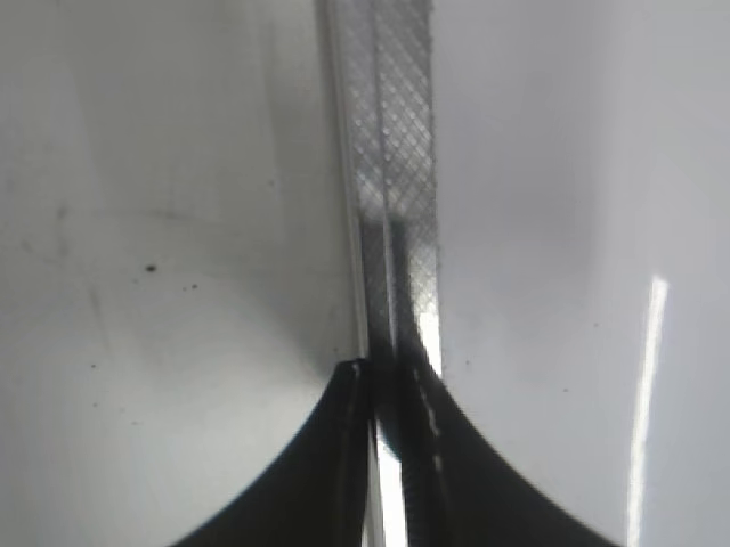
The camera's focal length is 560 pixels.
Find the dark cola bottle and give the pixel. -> There isn't a dark cola bottle in this view.
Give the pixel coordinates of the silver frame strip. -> 394,172
